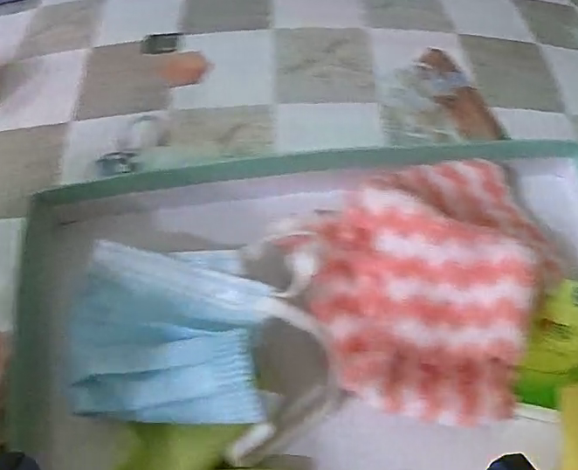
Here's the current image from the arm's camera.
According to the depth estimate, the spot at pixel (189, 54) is 0.329 m from the camera.
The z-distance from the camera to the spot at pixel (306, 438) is 0.215 m.
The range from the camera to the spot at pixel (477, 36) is 0.338 m.
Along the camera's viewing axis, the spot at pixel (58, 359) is 0.232 m out.
